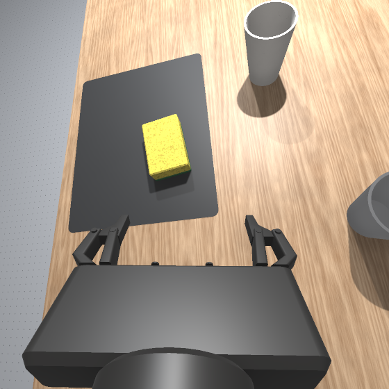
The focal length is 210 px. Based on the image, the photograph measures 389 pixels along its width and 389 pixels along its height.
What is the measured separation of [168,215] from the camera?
1.131ft

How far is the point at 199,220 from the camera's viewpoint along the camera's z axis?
332 mm

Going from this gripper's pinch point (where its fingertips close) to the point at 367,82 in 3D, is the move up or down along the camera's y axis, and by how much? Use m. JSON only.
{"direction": "up", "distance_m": 0.199}

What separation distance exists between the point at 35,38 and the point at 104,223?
2.141 metres

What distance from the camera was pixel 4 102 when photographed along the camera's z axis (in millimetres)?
1540

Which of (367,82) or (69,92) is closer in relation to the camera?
(367,82)

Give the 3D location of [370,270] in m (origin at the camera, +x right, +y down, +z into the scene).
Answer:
(0.222, 0.096, 0.269)

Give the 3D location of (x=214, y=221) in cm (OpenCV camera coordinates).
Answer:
(3.0, 4.2, 32.7)

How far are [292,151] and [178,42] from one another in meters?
0.335

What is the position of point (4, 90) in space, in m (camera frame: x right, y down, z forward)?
(-1.408, -0.775, 1.581)

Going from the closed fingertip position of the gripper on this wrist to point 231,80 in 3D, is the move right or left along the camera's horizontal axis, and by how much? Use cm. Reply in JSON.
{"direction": "right", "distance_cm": 7.5}

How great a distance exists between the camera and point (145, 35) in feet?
1.560

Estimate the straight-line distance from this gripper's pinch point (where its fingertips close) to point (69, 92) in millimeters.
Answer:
1649

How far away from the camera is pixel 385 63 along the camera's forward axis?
1.123ft

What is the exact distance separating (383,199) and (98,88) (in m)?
0.539

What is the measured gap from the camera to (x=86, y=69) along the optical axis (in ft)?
1.591

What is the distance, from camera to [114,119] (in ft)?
1.394

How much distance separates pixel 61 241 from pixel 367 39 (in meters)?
0.628

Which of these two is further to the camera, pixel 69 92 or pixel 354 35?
pixel 69 92

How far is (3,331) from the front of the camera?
104.6 cm

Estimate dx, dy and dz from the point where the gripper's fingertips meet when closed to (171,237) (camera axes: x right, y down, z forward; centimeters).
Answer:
(-3.0, 4.6, 14.2)

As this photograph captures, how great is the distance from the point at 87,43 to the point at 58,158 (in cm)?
97.3

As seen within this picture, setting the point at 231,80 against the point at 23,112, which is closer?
the point at 231,80

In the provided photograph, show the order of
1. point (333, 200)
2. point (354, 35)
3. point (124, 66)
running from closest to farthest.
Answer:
1. point (333, 200)
2. point (354, 35)
3. point (124, 66)

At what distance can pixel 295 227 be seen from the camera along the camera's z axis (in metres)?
0.301

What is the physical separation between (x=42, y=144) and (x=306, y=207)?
5.129ft

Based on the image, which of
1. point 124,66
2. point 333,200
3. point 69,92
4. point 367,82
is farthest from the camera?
point 69,92
